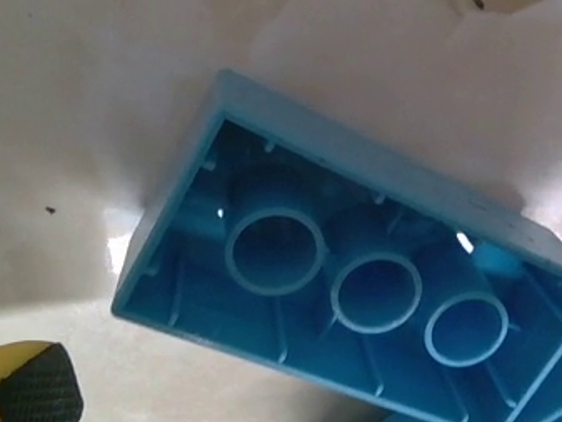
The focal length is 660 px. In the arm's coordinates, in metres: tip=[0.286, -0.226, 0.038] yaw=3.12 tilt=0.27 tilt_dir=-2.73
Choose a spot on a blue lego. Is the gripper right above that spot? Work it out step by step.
Blue lego: pixel (304, 251)
Going straight down, the gripper lands at: (376, 365)
Offset right in the picture ≈ -0.009 m
Offset up in the picture ≈ 0.020 m
Picture right, in the arm's axes = (cos(yaw), sin(yaw)) = (cos(3.12), sin(3.12)) = (-1.000, 0.022)
Picture up, in the arm's axes = (-sin(yaw), cos(yaw)) = (-0.022, -1.000)
Move = offset right × picture right + offset up × picture up = -0.009 × (-1.000, 0.022) + 0.020 × (-0.022, -1.000) = (0.009, -0.020) m
Goal = tip + move = (0.286, -0.226) + (0.009, -0.020) = (0.295, -0.246) m
Length of the move = √(0.009² + (-0.020)²) = 0.022 m
Lined up (within 0.02 m)? 0.022 ≥ 0.02, so no
